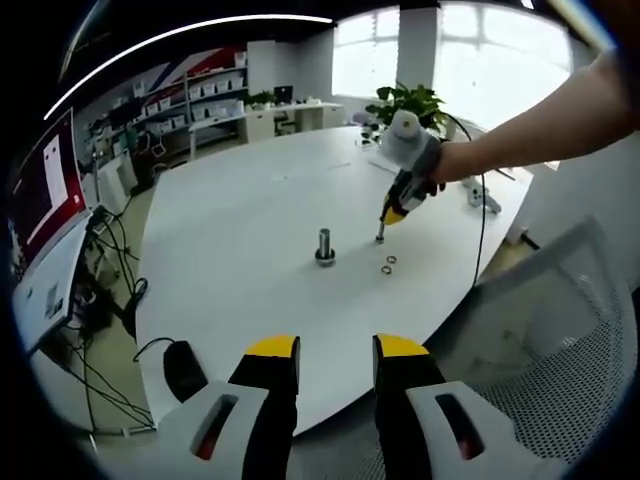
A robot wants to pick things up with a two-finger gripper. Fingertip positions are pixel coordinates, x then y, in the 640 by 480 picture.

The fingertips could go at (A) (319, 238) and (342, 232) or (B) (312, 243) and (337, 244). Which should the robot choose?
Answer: B

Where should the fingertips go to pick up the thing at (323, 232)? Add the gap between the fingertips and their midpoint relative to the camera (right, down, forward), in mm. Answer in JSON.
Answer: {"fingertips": [[307, 247], [341, 245]], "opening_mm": 60, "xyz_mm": [-12, 5, 365]}

